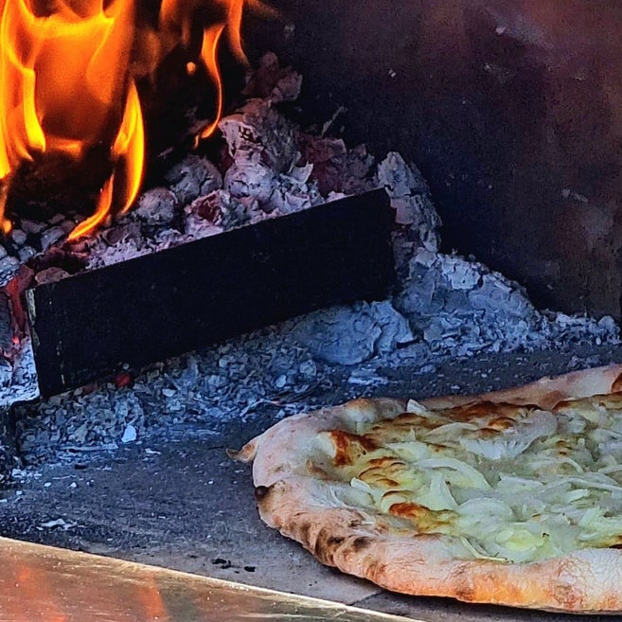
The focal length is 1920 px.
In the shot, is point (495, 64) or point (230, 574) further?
point (495, 64)

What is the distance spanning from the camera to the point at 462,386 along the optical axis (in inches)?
119

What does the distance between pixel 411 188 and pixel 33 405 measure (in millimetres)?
862

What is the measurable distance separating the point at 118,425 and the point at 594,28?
1030mm

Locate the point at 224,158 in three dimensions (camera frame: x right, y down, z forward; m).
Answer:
(-0.14, -0.25, 3.20)

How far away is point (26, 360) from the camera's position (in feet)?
9.18

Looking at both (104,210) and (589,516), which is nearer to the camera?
(589,516)

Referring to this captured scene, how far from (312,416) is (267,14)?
0.97 m

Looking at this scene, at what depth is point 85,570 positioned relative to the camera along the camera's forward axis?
7.31 feet

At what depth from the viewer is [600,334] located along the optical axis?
129 inches

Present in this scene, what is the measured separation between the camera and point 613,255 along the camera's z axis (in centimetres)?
324

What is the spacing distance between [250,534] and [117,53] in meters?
1.02

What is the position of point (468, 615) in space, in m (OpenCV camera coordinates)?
(0.18, 0.35, 2.18)

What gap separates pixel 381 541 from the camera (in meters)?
2.28

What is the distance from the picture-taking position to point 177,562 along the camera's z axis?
2336 mm

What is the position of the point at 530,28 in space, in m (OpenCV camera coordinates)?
(0.37, -0.48, 3.23)

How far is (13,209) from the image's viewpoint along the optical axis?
2.96m

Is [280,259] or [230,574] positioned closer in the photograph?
[230,574]

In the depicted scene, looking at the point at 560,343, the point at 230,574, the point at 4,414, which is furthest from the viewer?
the point at 560,343

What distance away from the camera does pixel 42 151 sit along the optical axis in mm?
3063

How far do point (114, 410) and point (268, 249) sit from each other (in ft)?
1.17

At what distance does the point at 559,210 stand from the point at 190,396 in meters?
0.76

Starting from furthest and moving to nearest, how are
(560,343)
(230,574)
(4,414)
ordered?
(560,343), (4,414), (230,574)
